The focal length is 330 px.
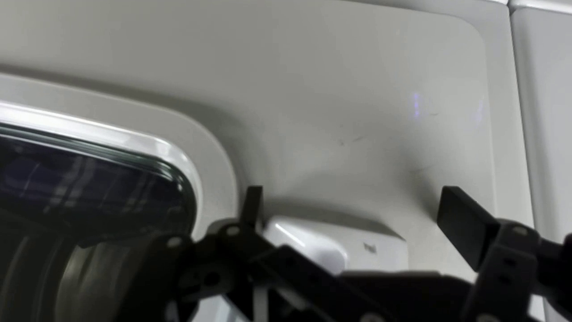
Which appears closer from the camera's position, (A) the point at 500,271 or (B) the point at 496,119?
(A) the point at 500,271

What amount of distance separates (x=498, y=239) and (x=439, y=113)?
0.145 meters

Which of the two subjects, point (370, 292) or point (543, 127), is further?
point (543, 127)

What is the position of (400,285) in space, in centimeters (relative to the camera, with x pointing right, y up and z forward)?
(3.1, -3.4, 9.1)

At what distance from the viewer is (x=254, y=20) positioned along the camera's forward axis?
249 mm

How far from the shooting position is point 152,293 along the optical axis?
8.6cm

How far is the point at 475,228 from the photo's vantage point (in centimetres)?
12.9

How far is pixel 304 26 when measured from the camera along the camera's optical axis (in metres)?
0.249

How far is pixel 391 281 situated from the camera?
93 mm

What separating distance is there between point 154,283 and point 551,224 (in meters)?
0.245

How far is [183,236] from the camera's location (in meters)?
0.111

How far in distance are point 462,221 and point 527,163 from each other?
0.458 feet

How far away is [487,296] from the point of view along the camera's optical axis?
7.6cm

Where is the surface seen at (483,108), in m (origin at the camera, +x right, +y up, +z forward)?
(0.144, 0.040, 0.243)

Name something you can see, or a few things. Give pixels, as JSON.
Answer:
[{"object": "white handle", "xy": [379, 253]}]

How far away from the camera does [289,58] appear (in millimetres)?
241

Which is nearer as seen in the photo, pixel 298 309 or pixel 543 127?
pixel 298 309

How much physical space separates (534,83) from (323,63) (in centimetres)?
16.9
